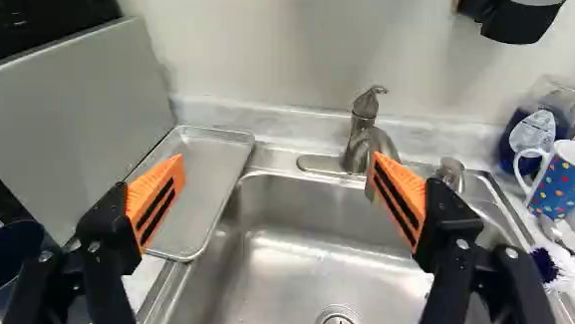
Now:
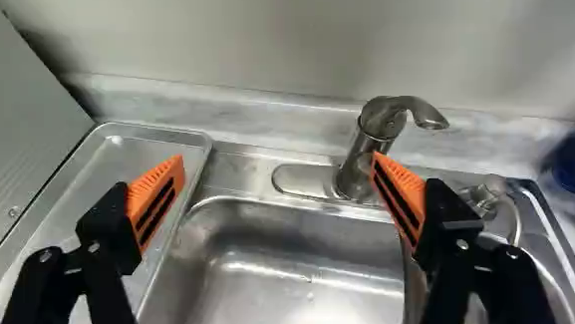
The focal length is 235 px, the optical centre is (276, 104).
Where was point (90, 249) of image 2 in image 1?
on the gripper
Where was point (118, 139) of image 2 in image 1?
[186, 137]
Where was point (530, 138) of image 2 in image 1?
[475, 136]
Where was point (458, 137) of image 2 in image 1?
[425, 136]
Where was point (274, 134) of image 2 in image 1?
[298, 136]
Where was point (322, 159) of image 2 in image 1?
[332, 152]
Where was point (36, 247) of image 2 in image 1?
hidden
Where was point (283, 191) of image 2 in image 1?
[304, 170]
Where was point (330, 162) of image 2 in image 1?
[337, 154]
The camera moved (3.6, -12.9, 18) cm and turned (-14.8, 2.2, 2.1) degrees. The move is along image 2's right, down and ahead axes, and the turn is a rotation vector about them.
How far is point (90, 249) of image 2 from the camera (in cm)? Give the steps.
Match in image 1: it moves with the camera, so can't triangulate
Depth by eye: about 9.7 cm
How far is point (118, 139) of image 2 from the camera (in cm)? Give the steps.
Match in image 1: (186, 137)
Lens distortion: small
Without the rotation = (186, 137) rotated by (14.8, -2.2, -2.1) degrees = (176, 79)
Disparity in y = 79 - 139 = -60 px
Pixels from centre = 79 - 104 = -25 px
Depth = (focal length * move down - pixels from centre * move ahead) / disparity = (235 * (-12.9) - (-25) * 18) / (-60) = (-3031.5 - (-450)) / (-60) = -2581.5 / (-60) = 43.0 cm
